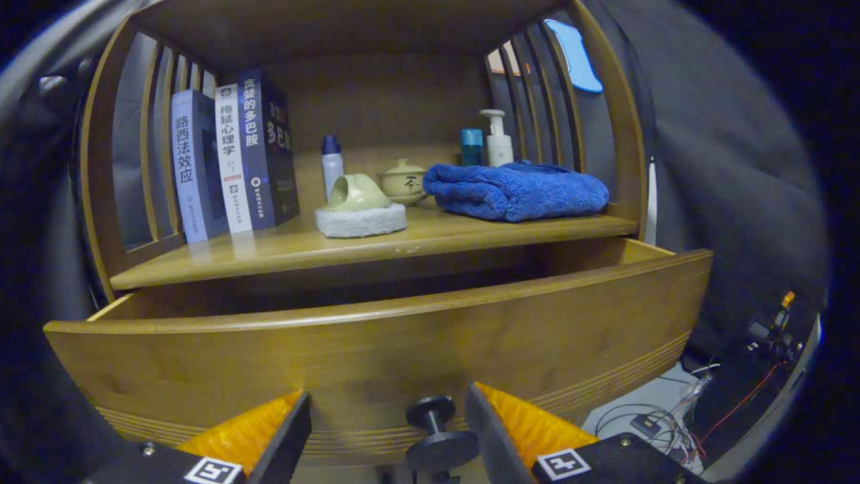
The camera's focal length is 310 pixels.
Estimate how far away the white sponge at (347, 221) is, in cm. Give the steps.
Real size ≈ 8.0 cm
Edges: (316, 224), (405, 218)
Size in pixels = sqrt((405 - 316)^2 + (224 - 218)^2) = 89 px
Distance from the camera = focal length * real size / size in pixels = 310 * 8.0 / 89 = 27.9 cm
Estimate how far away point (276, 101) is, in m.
0.391
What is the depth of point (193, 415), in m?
0.146
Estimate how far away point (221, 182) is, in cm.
37.9
